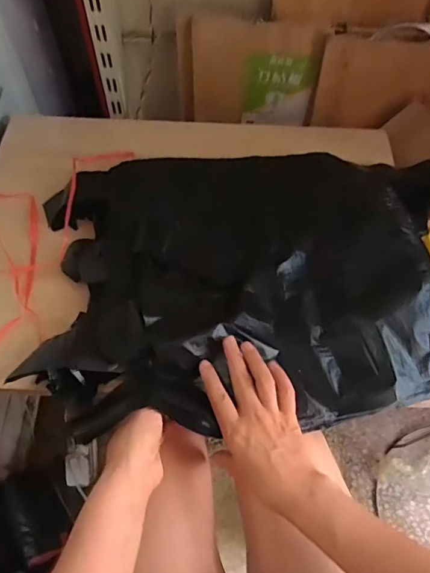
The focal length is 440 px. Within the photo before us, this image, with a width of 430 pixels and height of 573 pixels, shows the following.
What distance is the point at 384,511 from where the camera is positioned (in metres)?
0.849

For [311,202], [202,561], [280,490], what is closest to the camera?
[280,490]

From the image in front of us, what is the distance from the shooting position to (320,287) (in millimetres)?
585

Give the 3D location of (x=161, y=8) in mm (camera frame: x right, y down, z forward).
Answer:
(-94, -490, 830)

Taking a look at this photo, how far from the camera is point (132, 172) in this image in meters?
0.684

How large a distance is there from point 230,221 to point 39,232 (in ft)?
0.905

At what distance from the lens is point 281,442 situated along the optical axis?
0.418 m

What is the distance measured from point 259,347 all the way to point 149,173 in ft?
1.080

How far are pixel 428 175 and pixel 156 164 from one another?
441 millimetres

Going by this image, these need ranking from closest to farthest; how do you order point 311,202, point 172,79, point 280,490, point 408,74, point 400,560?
point 400,560, point 280,490, point 311,202, point 408,74, point 172,79

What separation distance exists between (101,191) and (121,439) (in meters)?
0.404

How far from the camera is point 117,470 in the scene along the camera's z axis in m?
0.365

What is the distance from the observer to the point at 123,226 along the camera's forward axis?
0.598m

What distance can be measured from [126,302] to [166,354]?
0.077 metres

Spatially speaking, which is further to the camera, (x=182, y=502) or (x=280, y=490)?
(x=182, y=502)

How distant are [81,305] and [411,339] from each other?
0.422m

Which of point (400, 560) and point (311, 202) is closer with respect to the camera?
point (400, 560)

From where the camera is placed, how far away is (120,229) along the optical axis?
1.961 ft

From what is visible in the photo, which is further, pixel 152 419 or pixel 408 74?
pixel 408 74

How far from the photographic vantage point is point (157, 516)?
1.422 ft

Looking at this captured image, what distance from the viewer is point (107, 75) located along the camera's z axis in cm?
91.4

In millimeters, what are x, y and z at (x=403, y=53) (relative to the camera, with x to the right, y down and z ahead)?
(329, -403, 805)

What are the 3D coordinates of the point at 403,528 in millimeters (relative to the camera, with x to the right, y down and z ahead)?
(371, 477, 828)
